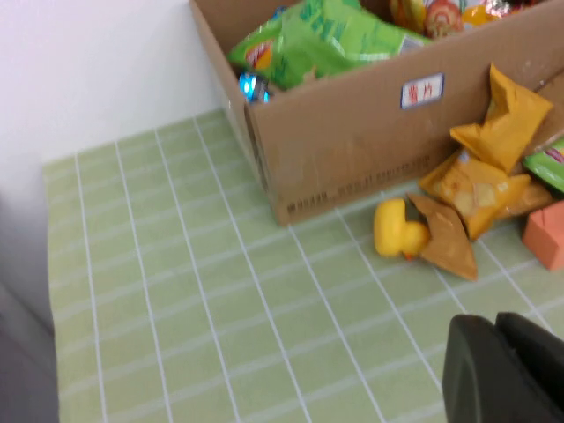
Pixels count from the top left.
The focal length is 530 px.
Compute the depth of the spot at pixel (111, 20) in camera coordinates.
I'd estimate 54.3 cm.
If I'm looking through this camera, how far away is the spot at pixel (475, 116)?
Around 48.7 cm.
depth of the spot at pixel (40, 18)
That's 52.0 cm.
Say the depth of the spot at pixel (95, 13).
Depth: 53.3 cm.
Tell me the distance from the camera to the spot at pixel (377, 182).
The spot at pixel (377, 182) sits about 50.9 cm away.
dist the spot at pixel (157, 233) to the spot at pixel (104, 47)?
It's about 20.4 cm.
